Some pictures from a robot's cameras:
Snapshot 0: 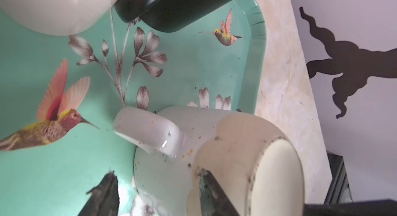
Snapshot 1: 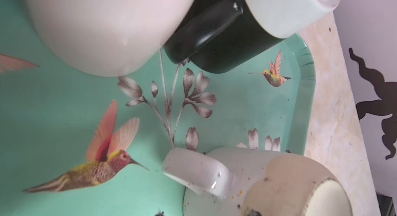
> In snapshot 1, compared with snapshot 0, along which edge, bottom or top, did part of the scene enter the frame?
Top
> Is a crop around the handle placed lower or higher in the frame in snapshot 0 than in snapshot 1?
Higher
